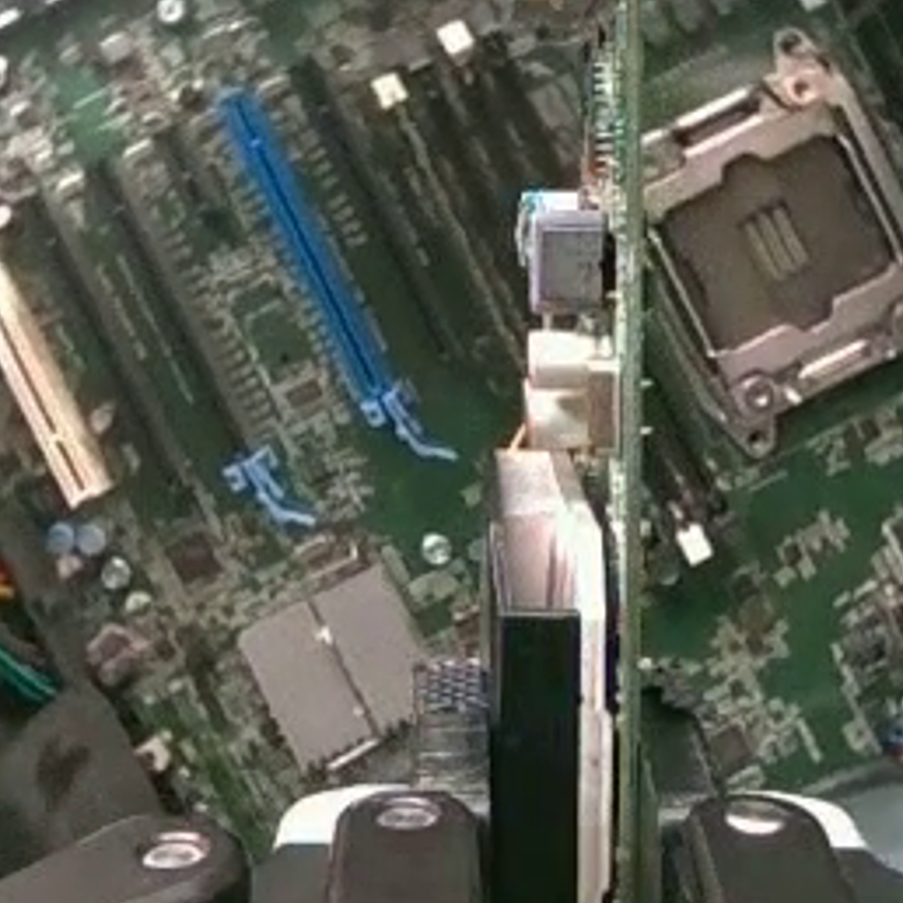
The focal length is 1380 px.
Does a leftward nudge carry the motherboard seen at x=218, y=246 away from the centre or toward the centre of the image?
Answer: Away from the centre
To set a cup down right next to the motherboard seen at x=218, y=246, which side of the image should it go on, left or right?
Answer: Left
